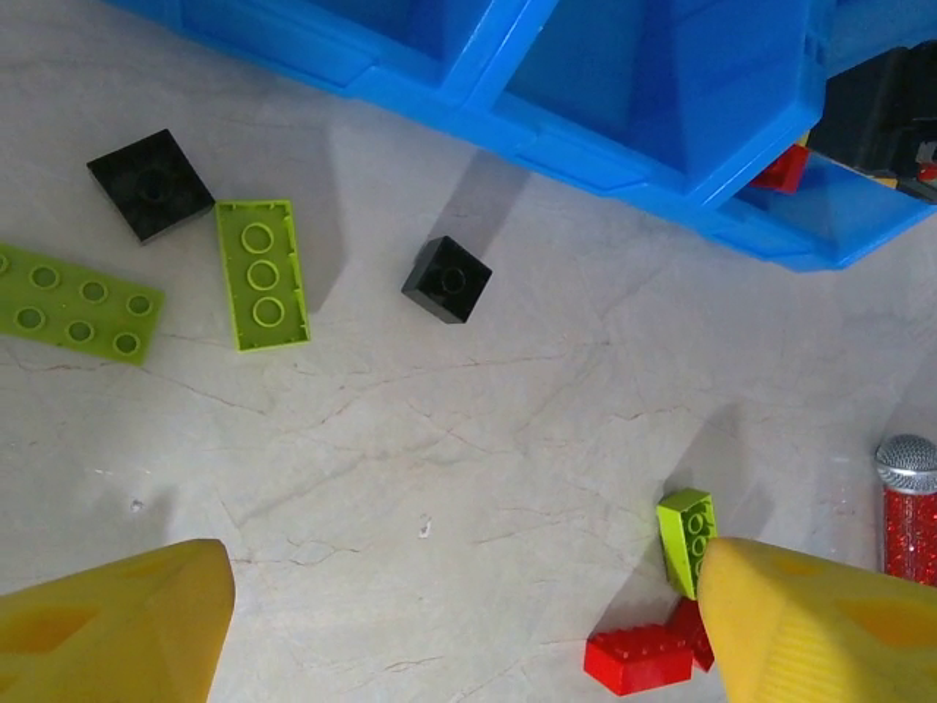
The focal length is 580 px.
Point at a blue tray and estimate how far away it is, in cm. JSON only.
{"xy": [652, 103], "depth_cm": 34.3}
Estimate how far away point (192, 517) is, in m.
0.248
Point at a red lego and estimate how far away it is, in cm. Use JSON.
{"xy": [649, 658], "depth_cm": 34.7}
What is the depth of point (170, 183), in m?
0.220
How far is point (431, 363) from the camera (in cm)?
30.2
